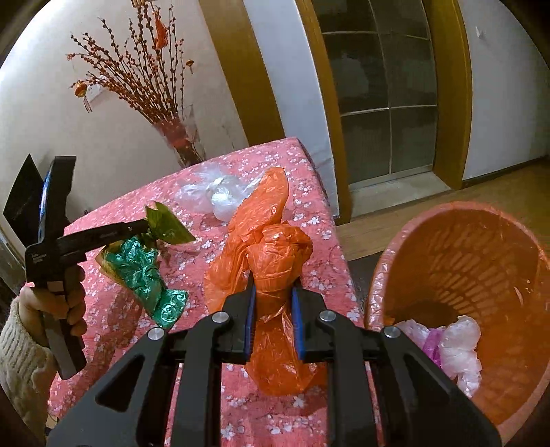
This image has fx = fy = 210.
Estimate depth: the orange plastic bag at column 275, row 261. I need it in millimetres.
Estimated at 100 millimetres.
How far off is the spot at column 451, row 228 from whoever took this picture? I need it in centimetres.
Roughly 20.6 centimetres.
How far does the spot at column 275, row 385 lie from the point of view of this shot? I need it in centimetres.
It's about 8.4 centimetres away.
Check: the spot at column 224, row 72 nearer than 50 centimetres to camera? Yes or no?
No.
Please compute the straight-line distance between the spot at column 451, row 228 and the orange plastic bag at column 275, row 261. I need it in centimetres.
Roughly 25.5 centimetres in a straight line.
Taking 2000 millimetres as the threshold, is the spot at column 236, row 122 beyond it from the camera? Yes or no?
No.
